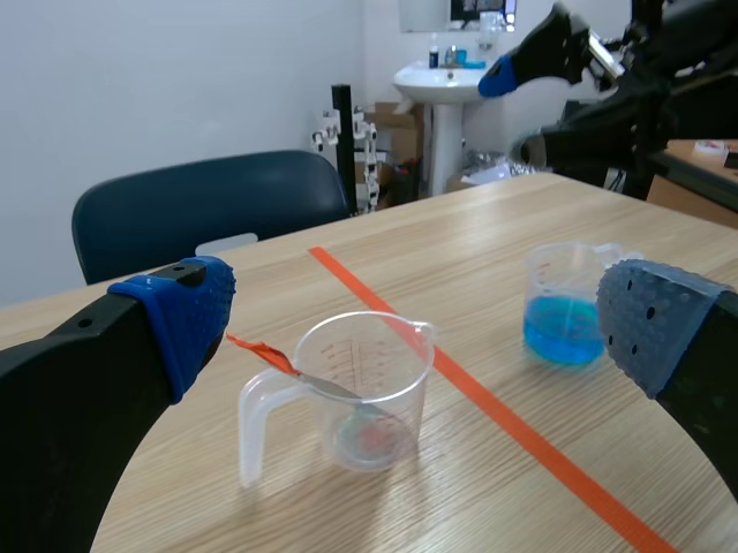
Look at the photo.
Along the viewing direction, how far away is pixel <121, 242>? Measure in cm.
67.4cm
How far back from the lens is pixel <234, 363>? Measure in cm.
42.6cm
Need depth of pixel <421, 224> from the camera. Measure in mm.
697mm
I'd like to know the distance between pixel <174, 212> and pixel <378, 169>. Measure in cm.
187.5cm
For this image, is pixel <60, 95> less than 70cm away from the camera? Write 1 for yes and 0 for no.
0
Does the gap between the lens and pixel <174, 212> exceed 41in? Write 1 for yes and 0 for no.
0
